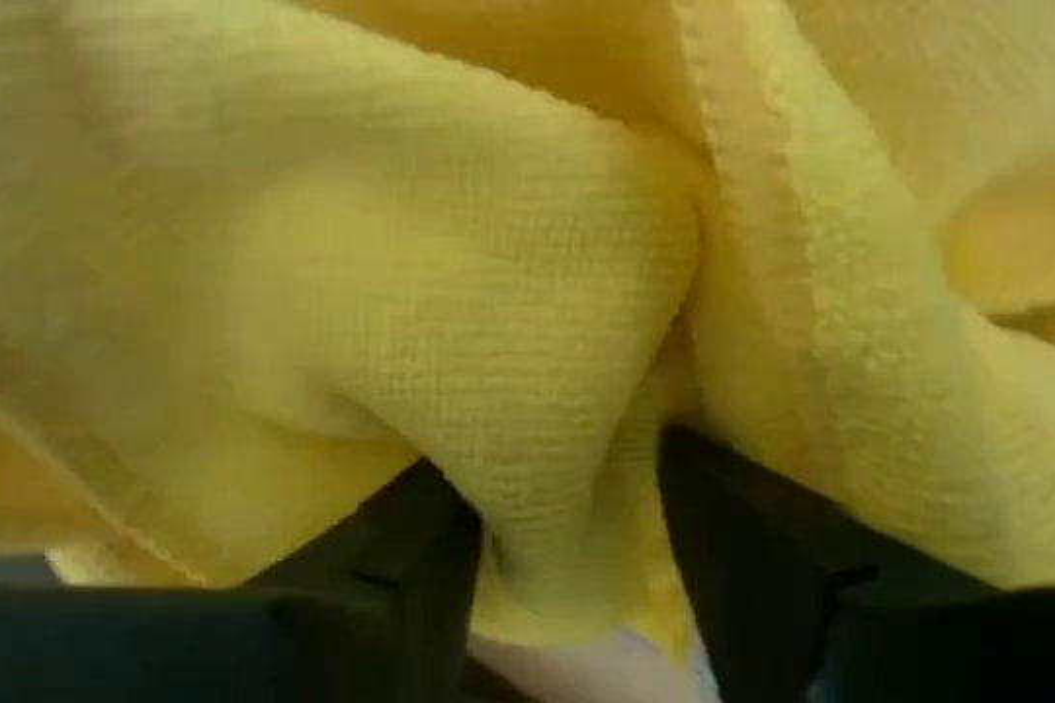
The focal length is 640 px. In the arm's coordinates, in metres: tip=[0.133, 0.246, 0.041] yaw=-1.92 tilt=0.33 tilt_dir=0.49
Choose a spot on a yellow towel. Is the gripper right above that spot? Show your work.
Yellow towel: at (313, 241)
Going straight down, the gripper lands at: (575, 467)
Gap right in the picture ≈ -0.029 m
Gap up in the picture ≈ 0.037 m
Picture right, in the arm's axes = (cos(yaw), sin(yaw)) = (cos(-1.92), sin(-1.92)) = (-0.342, -0.940)
Picture up, in the arm's axes = (-sin(yaw), cos(yaw)) = (0.940, -0.342)
Move = gap right * picture right + gap up * picture up = -0.029 * (-0.342, -0.940) + 0.037 * (0.940, -0.342) = (0.045, 0.015) m
Goal = tip + move = (0.133, 0.246) + (0.045, 0.015) = (0.178, 0.261) m
Length of the move = sqrt(0.045^2 + 0.015^2) = 0.047 m
Lined up (within 0.02 m)? 0.047 >= 0.02, so no
